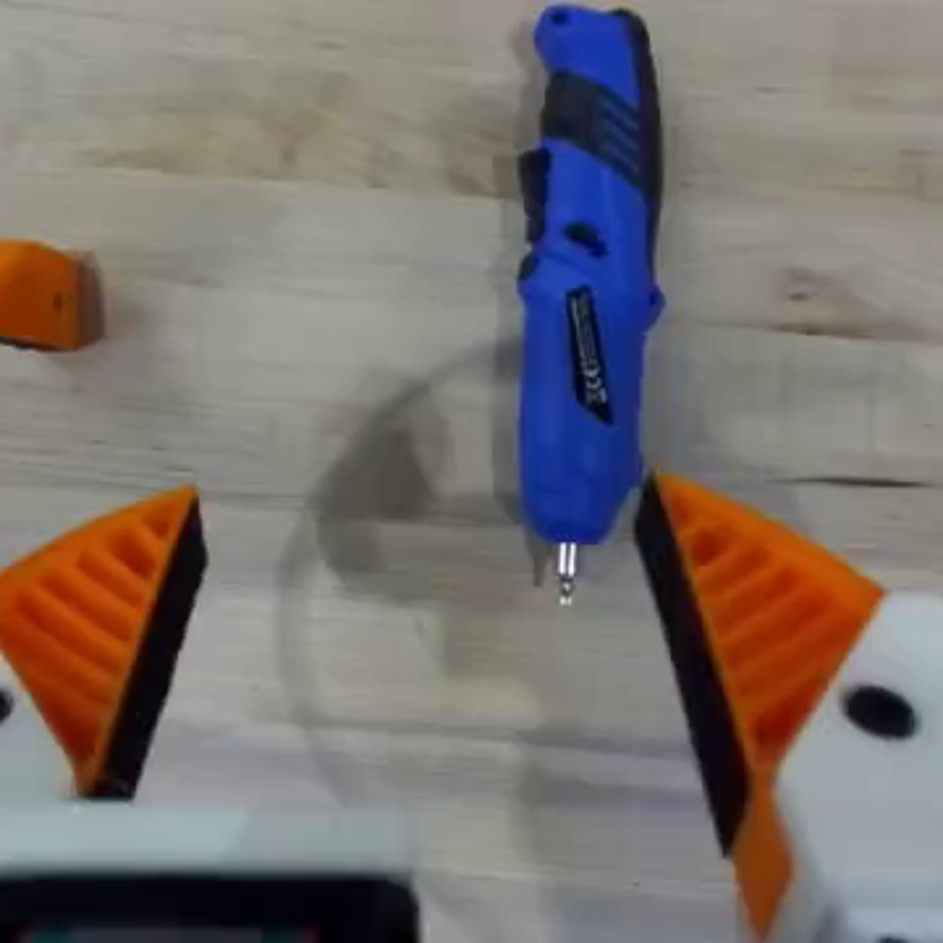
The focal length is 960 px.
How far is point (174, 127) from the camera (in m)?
0.40
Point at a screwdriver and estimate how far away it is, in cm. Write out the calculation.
Position in the image: (588, 263)
Opposite edges: (522, 303), (661, 303)
Size in pixels = 661 - 522 = 139 px
Real size ≈ 5.3 cm
Distance = focal length × real size / size in pixels = 960 × 5.3 / 139 = 36.6 cm
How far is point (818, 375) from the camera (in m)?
0.39
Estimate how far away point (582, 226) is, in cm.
35.7
